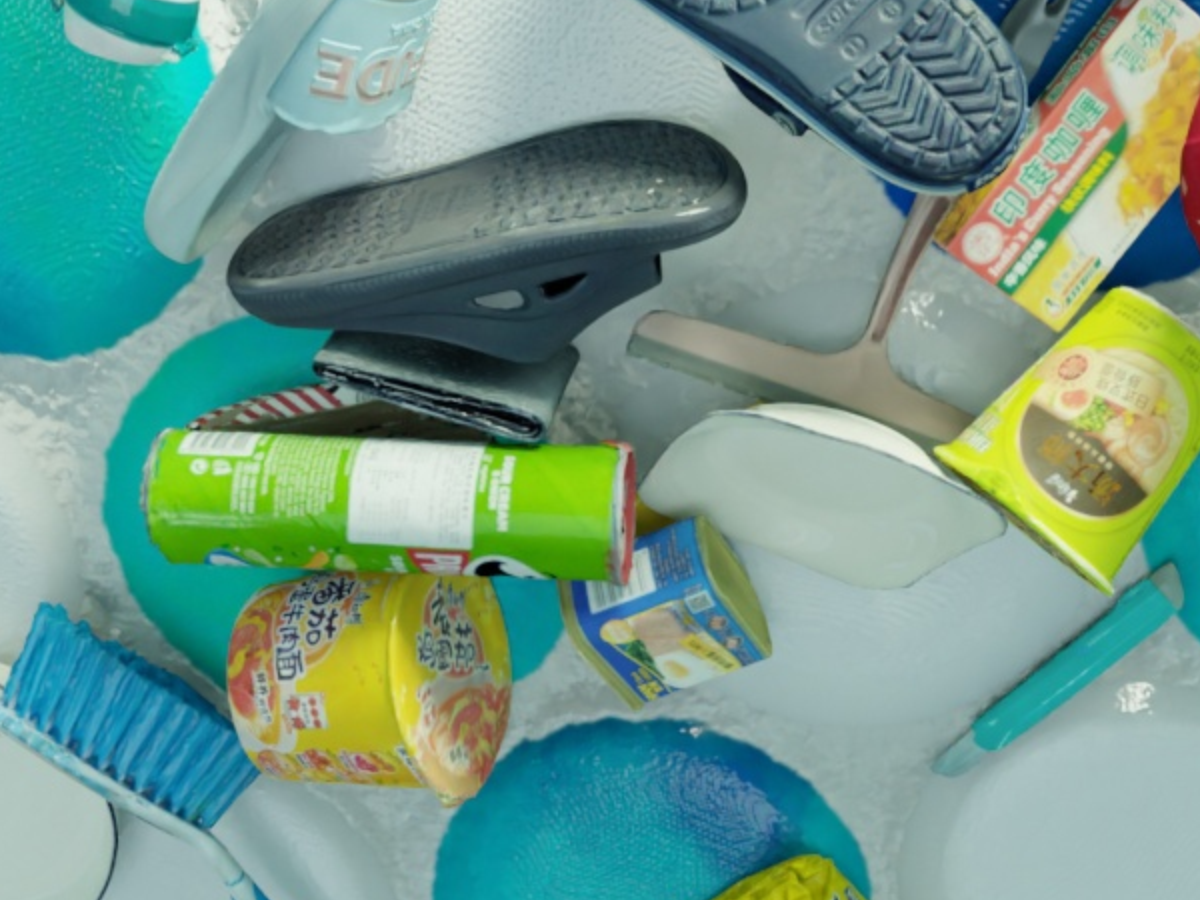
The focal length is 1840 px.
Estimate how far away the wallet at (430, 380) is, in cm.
92.7
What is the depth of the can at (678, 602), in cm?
97.9
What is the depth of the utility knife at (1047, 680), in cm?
101.4
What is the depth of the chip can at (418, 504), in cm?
91.3
